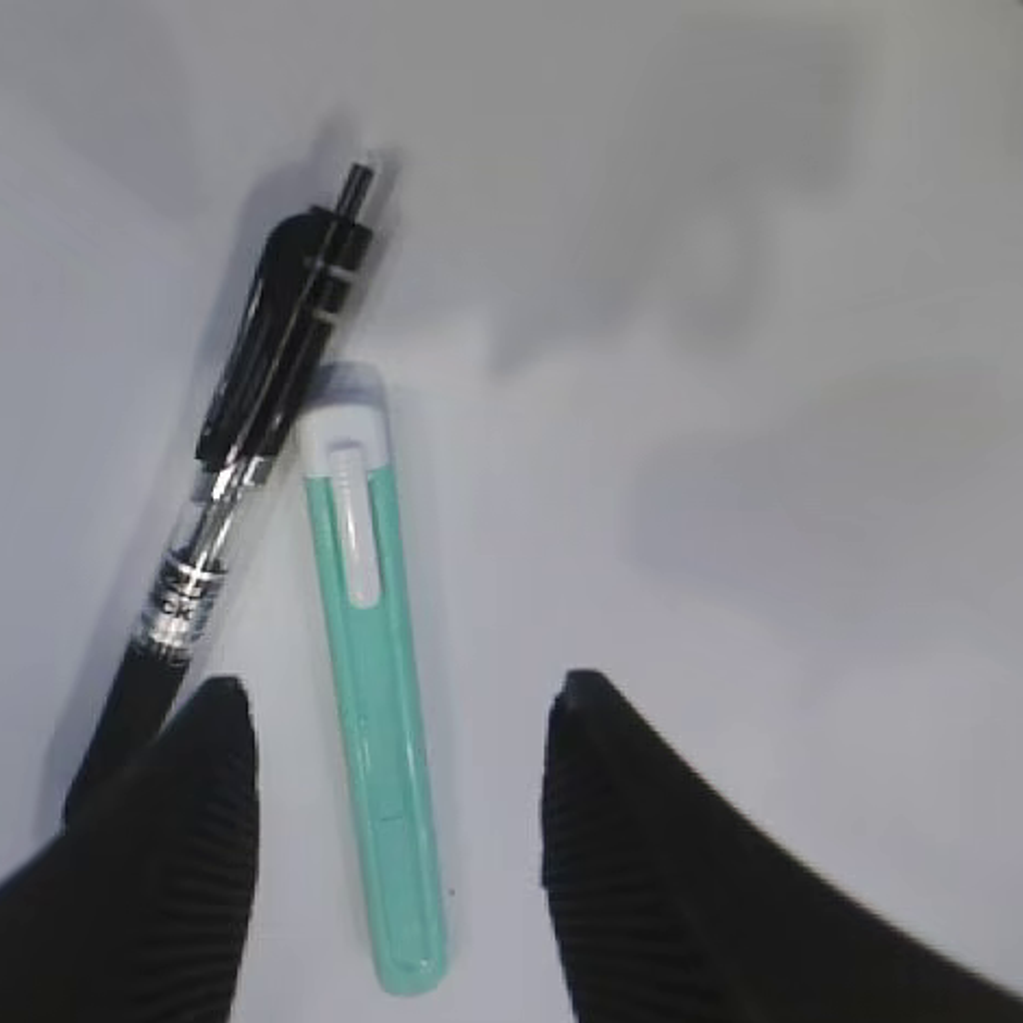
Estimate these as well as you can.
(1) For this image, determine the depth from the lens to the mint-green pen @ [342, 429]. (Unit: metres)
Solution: approx. 0.182 m
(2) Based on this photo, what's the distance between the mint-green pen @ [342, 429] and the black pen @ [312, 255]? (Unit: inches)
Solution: approx. 1.2 in
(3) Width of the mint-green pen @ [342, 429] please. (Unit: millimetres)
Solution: approx. 15 mm
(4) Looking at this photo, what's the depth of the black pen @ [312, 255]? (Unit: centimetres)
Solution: approx. 17.6 cm
